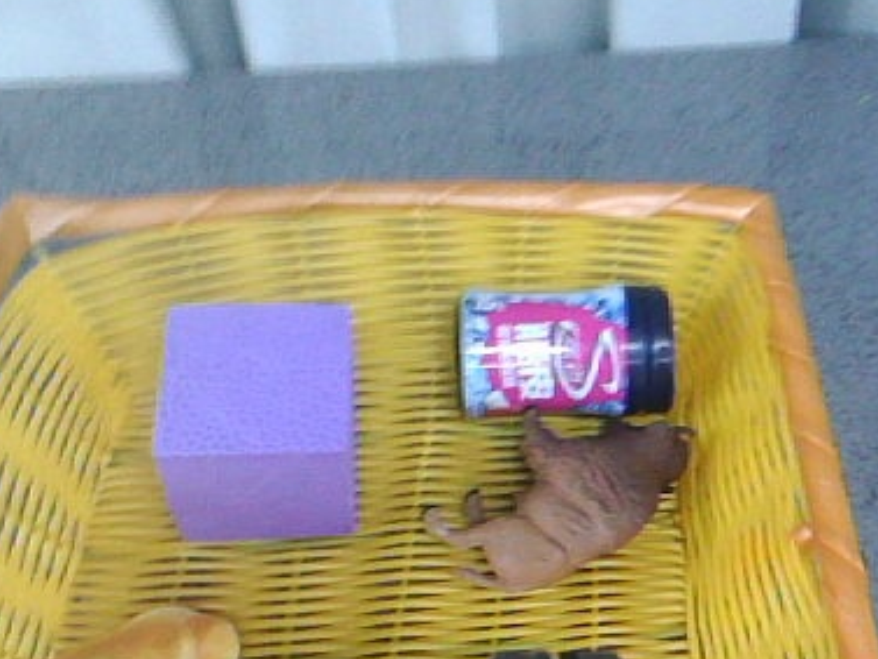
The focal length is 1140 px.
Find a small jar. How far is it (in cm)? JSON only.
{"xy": [574, 350], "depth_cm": 41.0}
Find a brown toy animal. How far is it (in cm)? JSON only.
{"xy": [595, 494], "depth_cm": 38.8}
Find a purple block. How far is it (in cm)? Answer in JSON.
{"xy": [252, 443], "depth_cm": 36.2}
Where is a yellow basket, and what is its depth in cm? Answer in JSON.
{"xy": [15, 536], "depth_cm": 38.0}
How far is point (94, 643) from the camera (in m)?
0.35
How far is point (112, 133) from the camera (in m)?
0.55
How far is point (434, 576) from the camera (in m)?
0.40
